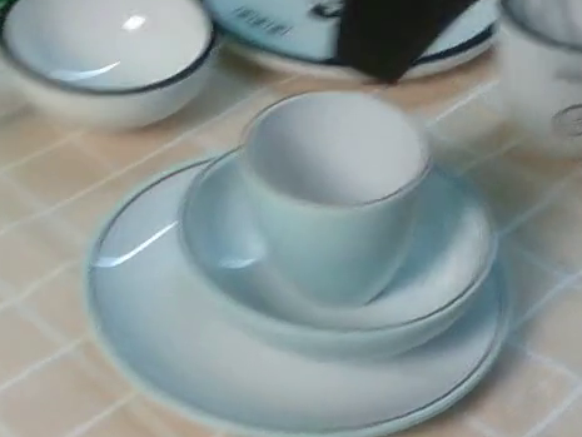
Determine whether the spot at pixel [461, 363] is positioned at a distance of less than 76 centimeters from the camera. -> Yep
distance camera the spot at pixel [567, 169]
Round it. -> About 58 centimeters
Looking at this photo, would you say the spot at pixel [402, 39] is nearer to the camera than the spot at pixel [547, 298]? -> Yep
At what distance from the camera does the spot at pixel [408, 406] appear? Round it. -> About 44 centimeters
Say the depth of the spot at pixel [137, 314]. Round it. -> About 48 centimeters
Guess how far the spot at pixel [293, 36] is from the lens. Round it. -> About 66 centimeters
Estimate, in the real 3D scene, the distance from the spot at pixel [293, 36] to the spot at pixel [461, 363]. Round it. -> About 27 centimeters
